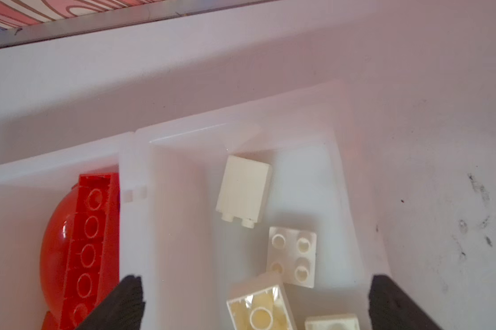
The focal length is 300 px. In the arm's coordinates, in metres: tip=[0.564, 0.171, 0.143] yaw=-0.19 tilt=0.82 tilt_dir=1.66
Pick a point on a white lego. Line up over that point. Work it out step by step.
White lego: pixel (290, 259)
Spot straight below the gripper: (296, 257)
Offset right in the image ≈ -0.004 m
Offset up in the image ≈ -0.001 m
Image right, in the arm's axes = (cos(yaw), sin(yaw)) = (cos(-0.19), sin(-0.19)) = (0.982, -0.189)
Image up, in the arm's axes = (-sin(yaw), cos(yaw)) = (0.189, 0.982)
Move = offset right * image right + offset up * image up = -0.004 * (0.982, -0.189) + (-0.001) * (0.189, 0.982) = (-0.004, 0.000) m
New position = tip + move = (0.564, 0.171) + (-0.004, 0.000) = (0.560, 0.171) m
Distance to move = sqrt((-0.004)^2 + 0.000^2) = 0.004 m
Already lined up (within 0.02 m)? 0.004 < 0.02, so yes
